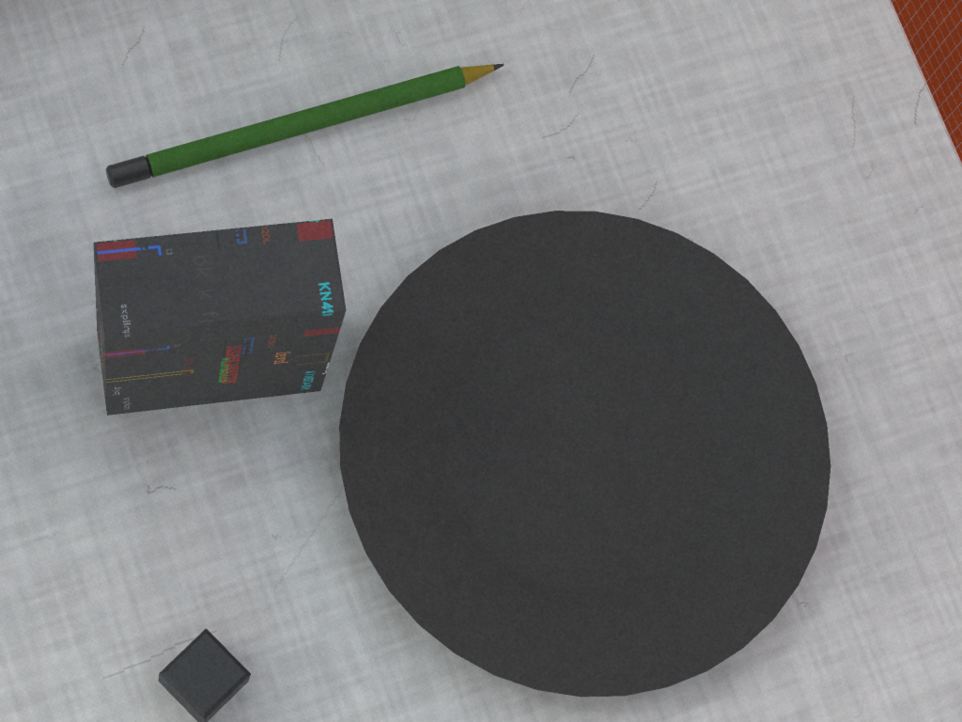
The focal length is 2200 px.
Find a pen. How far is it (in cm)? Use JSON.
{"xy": [293, 124], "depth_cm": 77.2}
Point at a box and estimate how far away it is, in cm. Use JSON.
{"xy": [217, 315], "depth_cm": 66.0}
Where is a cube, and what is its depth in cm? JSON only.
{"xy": [204, 677], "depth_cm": 70.1}
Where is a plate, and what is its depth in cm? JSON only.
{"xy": [584, 453], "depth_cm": 75.9}
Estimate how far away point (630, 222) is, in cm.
77.4
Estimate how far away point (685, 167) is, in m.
0.80
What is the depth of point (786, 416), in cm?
76.5
